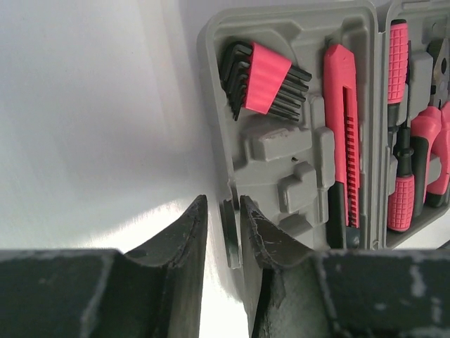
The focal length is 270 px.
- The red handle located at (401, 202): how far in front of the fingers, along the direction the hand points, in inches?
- roughly 1.9 in
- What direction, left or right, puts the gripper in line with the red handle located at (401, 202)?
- right
